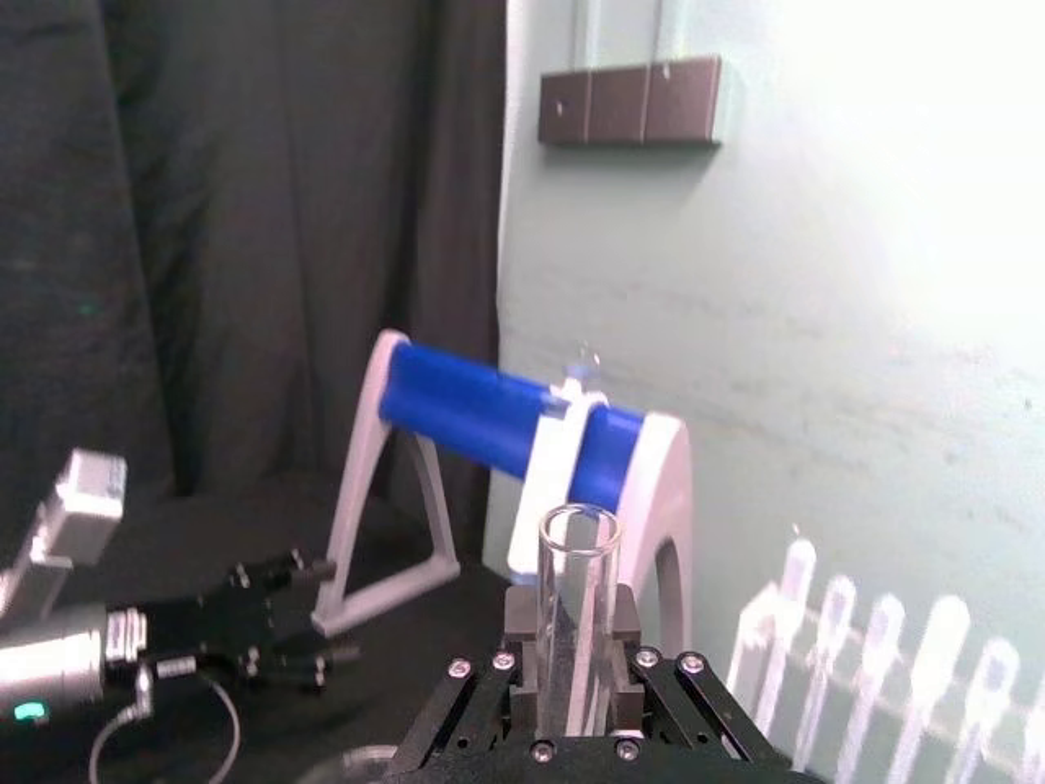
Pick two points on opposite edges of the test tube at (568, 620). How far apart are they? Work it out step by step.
True size ≈ 1.5 cm
Endpoints: (539, 620), (611, 621)
Size in pixels = √((611 − 539)² + (621 − 620)²) = 72 px
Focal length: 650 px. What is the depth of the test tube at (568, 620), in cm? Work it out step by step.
Distance = focal length × true size / size in pixels = 650 × 1.5 / 72 = 13.5 cm
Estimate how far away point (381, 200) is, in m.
0.888
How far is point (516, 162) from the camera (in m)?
0.970
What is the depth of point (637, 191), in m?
0.835
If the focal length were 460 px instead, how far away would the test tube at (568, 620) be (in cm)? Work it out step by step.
Distance = focal length × true size / size in pixels = 460 × 1.5 / 72 = 9.6 cm
